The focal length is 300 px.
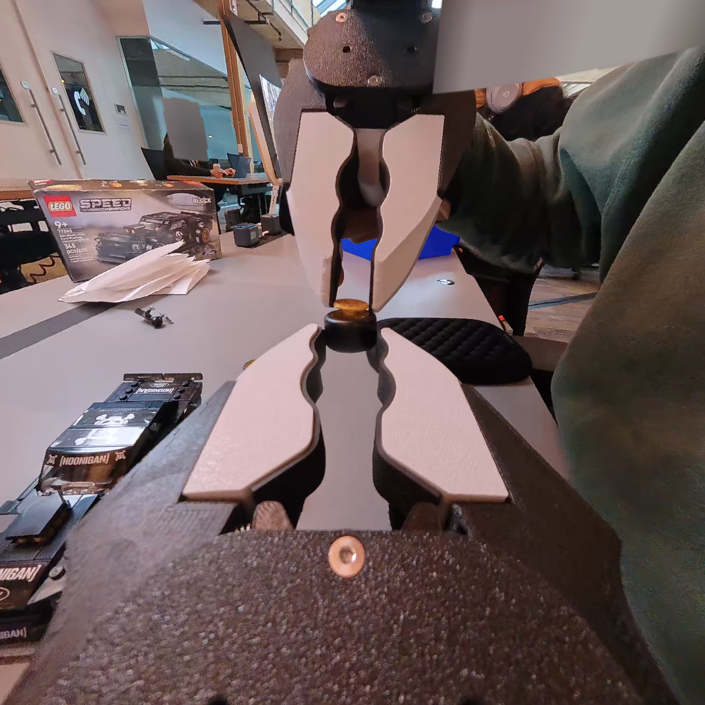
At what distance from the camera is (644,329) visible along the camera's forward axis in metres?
0.188

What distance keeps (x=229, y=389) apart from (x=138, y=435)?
0.141 meters

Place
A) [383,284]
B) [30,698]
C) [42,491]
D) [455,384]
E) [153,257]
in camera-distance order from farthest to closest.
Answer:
[153,257], [42,491], [383,284], [455,384], [30,698]

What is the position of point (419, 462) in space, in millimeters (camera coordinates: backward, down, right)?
(-69, 26, 16)

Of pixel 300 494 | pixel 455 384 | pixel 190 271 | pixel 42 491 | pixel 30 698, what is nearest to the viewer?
pixel 30 698

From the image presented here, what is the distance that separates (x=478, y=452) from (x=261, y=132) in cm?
123.1

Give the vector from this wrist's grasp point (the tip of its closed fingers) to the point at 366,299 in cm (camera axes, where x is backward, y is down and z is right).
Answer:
(-36.3, -8.2, 2.6)

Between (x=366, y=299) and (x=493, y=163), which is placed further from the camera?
(x=366, y=299)

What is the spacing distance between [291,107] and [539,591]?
0.626ft

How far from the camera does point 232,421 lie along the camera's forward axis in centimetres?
7.9

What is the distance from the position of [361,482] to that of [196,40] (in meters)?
7.635

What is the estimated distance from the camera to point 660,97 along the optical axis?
7.85 inches

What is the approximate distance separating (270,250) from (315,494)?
0.707 meters

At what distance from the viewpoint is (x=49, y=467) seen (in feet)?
0.557

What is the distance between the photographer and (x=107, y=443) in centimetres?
17.8

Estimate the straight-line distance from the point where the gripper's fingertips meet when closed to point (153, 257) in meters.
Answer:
0.458

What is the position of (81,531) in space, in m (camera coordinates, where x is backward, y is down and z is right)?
(-0.145, 0.088, -0.132)

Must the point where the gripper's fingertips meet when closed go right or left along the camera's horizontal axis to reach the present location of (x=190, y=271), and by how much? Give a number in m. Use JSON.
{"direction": "left", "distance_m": 0.288}

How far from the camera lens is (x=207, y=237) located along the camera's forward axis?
0.627 m

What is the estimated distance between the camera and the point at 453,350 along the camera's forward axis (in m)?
0.328

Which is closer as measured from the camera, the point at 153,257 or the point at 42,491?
the point at 42,491

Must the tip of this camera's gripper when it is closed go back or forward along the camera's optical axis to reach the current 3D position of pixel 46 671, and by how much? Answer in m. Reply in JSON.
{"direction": "back", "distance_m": 0.104}

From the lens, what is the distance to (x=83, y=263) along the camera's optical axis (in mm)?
502

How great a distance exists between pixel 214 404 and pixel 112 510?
0.031 m

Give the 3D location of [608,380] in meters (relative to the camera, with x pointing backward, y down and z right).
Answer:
(-0.207, 0.019, 0.180)

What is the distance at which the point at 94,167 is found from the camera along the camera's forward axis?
4404 mm

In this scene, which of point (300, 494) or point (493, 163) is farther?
point (493, 163)
